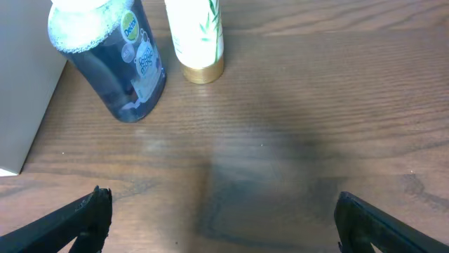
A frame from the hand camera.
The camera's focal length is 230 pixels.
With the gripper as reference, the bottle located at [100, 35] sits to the left.
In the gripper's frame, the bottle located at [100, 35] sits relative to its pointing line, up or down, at 6.3 cm up.
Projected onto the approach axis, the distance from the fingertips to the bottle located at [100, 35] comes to 9.0 cm.
